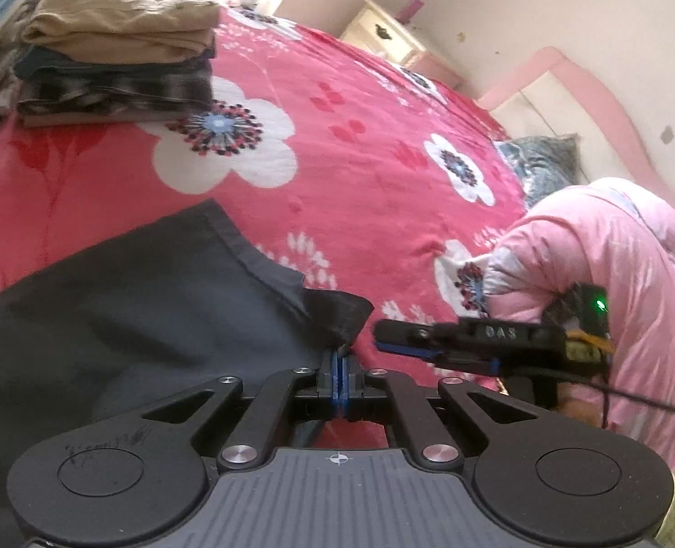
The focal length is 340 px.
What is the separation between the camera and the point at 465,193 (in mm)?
712

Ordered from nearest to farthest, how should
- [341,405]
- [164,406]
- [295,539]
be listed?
[295,539] → [164,406] → [341,405]

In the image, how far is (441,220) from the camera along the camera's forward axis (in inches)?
23.00

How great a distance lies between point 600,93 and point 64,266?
5.440 feet

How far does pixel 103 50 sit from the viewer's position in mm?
226

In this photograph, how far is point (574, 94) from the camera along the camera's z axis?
1.012 meters

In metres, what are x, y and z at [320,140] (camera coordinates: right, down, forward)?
(-0.027, -0.204, 0.493)

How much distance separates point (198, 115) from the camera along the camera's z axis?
38.1 cm

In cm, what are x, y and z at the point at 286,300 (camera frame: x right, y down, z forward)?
(-4.6, 2.4, 30.7)

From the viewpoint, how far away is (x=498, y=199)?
829 mm

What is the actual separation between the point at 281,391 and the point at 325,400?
0.052ft

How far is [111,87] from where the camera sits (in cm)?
26.2

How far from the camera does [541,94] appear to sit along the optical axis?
3.665ft

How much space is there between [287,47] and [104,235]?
58.8 centimetres

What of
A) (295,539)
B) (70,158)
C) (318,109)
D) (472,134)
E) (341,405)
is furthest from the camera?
(472,134)

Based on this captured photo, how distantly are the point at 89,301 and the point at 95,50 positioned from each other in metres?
0.253

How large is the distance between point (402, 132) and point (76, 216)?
647mm

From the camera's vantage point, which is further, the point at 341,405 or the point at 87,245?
the point at 87,245

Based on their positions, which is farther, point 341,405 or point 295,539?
point 341,405

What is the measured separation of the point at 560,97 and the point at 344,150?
3.953ft

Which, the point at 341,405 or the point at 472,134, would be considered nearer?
the point at 341,405

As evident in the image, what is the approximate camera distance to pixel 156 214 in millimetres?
287

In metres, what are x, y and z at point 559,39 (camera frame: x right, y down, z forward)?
(1.015, -1.084, 1.022)
